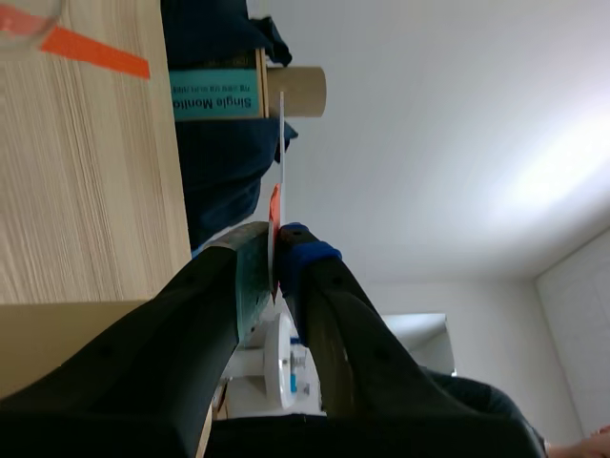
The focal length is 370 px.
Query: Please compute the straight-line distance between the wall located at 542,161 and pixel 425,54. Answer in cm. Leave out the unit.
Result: 71.4
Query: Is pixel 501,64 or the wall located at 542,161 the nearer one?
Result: pixel 501,64
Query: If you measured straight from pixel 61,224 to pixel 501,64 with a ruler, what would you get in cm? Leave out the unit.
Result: 114.8
